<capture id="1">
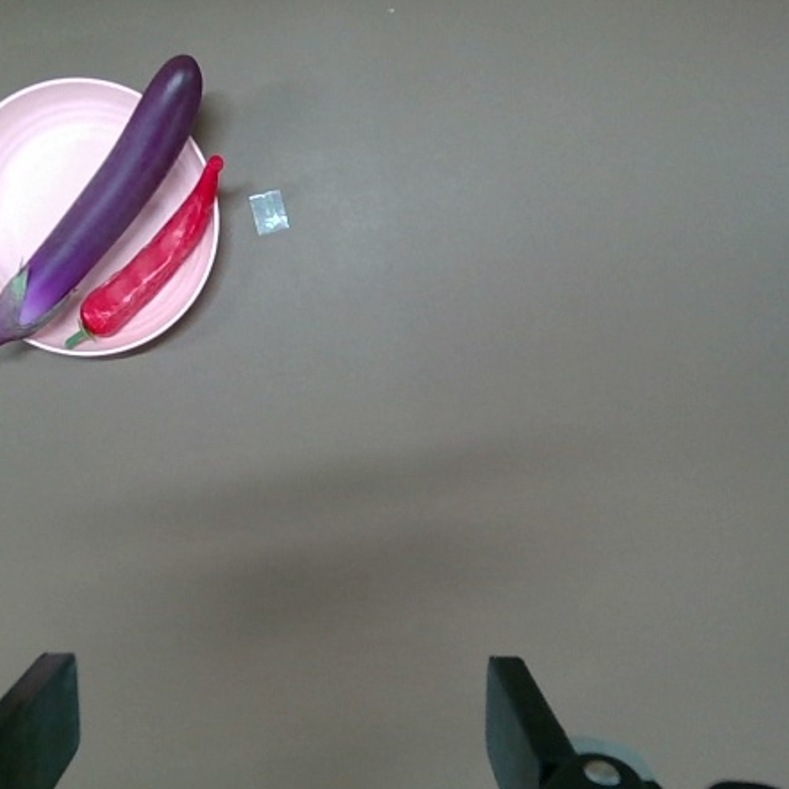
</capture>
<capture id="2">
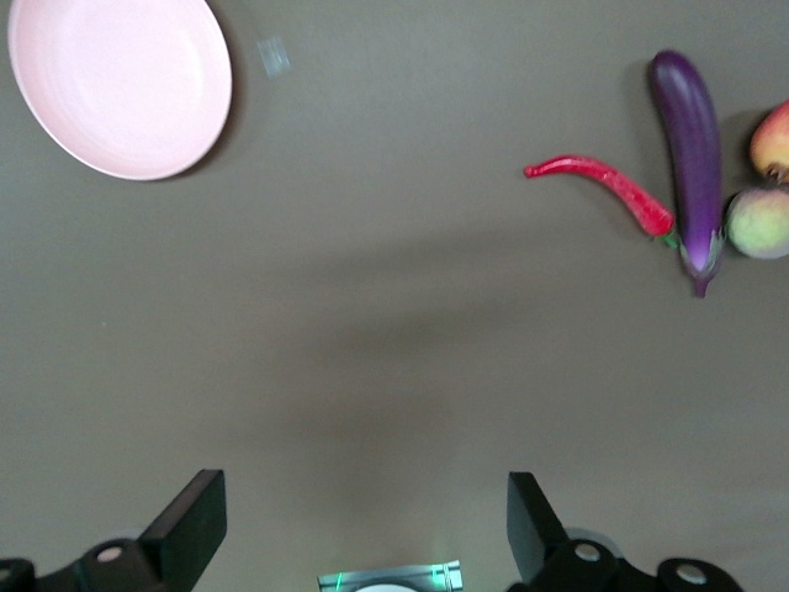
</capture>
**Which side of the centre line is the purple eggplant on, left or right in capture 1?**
left

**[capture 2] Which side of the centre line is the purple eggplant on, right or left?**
right

